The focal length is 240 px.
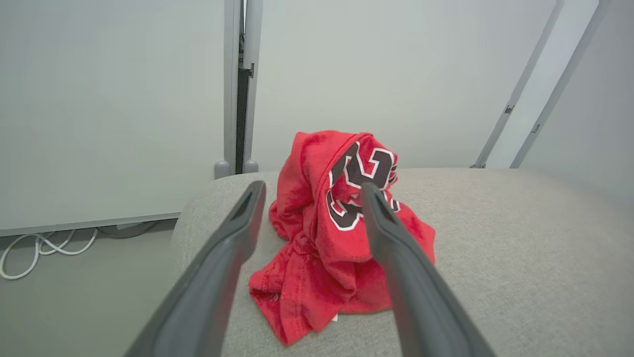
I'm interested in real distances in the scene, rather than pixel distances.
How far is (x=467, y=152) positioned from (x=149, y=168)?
1.218 meters

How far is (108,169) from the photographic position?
56.6 centimetres

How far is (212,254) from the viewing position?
2.75 inches

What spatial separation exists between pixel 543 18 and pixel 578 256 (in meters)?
0.956

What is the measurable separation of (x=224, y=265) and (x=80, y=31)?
62.2 cm

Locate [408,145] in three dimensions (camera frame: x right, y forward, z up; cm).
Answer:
(36.1, 91.9, 12.3)

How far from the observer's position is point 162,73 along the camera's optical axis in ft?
1.685

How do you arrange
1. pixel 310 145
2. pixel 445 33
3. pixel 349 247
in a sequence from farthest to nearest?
pixel 445 33
pixel 310 145
pixel 349 247

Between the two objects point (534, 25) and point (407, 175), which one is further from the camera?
point (534, 25)

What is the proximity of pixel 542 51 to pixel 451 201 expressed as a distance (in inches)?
35.74

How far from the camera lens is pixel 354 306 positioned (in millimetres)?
205

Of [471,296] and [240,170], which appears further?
[240,170]

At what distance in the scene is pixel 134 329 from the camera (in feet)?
1.599

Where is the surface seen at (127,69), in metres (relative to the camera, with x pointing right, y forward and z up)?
(-0.387, 0.486, 0.222)

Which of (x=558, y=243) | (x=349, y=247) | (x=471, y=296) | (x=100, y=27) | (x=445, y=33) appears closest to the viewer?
(x=349, y=247)

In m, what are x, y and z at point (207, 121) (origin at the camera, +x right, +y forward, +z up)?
(-0.267, 0.603, 0.140)

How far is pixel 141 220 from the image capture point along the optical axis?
0.664 m

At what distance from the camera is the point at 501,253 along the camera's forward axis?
0.318 m

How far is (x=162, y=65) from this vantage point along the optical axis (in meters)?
0.507

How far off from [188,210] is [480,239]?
0.424m

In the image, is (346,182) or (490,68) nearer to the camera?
(346,182)

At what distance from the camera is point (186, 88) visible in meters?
0.547

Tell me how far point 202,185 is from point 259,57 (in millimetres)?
376
